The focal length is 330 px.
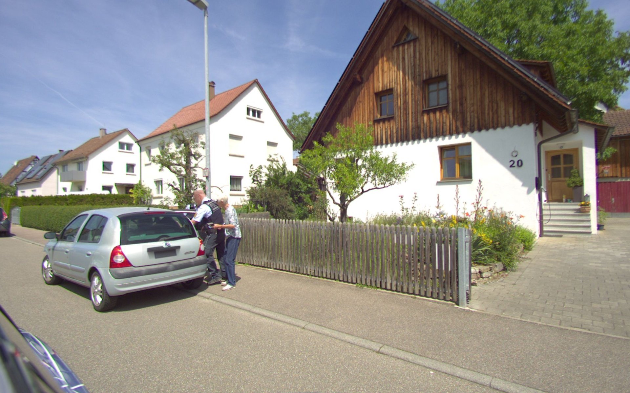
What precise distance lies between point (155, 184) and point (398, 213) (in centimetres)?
2191

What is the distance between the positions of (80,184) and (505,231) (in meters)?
43.2

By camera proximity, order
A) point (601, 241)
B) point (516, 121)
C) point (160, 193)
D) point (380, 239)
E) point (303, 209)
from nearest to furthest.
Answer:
point (380, 239) < point (601, 241) < point (516, 121) < point (303, 209) < point (160, 193)

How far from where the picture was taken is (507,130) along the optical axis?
428 inches

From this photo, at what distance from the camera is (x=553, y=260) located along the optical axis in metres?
7.20

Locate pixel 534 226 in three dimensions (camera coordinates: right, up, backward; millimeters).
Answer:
(7025, -948, -10271)

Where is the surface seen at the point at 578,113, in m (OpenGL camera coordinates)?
(7.98, 2.38, -9.72)

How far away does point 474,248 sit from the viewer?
14.9 ft

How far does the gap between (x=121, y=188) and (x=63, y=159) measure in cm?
804

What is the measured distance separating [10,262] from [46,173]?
45653 mm

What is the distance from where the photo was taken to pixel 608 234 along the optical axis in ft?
35.7

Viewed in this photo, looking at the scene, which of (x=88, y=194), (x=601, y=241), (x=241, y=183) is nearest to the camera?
(x=601, y=241)

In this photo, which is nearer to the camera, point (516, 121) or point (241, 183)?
point (516, 121)

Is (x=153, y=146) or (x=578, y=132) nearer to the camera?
(x=578, y=132)

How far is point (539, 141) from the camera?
35.8ft

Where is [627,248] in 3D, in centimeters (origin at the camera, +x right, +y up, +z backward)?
(797, -130, -823)

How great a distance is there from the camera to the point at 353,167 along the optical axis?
285 inches

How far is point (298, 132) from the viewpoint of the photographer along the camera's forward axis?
43.7 m

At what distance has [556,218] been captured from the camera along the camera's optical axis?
454 inches

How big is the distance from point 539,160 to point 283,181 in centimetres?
989

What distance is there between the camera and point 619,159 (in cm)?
1972

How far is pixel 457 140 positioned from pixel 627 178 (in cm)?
1571

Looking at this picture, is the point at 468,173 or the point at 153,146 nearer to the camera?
the point at 468,173
